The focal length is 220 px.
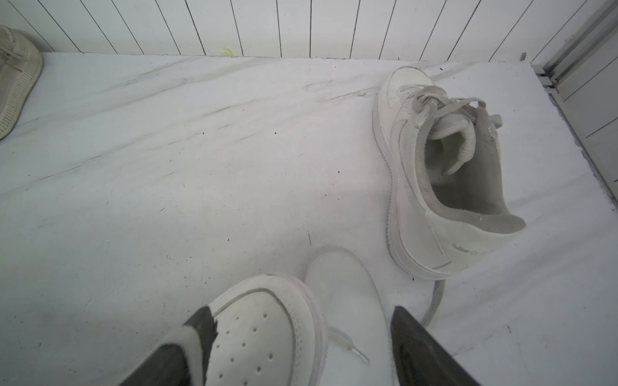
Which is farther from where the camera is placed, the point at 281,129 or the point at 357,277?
the point at 281,129

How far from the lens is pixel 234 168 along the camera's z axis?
0.309 metres

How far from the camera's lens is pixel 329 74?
0.404 m

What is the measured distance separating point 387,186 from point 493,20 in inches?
13.20

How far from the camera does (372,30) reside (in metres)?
0.389

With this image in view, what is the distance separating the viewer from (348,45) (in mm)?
411

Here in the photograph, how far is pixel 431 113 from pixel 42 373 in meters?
0.427

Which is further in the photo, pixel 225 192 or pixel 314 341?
pixel 225 192

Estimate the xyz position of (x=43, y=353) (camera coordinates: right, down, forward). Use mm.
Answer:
(-264, 149, 210)

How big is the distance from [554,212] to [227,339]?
1.289 feet

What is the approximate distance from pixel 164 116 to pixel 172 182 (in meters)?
0.127

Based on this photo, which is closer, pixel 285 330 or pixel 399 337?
pixel 399 337

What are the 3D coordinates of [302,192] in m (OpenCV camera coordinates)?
(-0.009, 0.000, 0.292)

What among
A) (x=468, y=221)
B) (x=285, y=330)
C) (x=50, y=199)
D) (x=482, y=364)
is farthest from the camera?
(x=50, y=199)

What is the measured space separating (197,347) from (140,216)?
0.874 ft

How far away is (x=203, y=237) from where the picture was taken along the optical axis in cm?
26.3

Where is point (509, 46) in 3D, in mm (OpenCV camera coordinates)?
(359, -245, 405)

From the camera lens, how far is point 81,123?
348 mm

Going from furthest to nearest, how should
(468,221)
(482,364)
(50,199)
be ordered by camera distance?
(50,199)
(482,364)
(468,221)

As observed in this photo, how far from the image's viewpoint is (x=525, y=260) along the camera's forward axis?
25.7 centimetres

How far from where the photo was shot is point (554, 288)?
244 mm

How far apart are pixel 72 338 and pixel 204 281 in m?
0.135

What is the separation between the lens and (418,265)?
0.218m
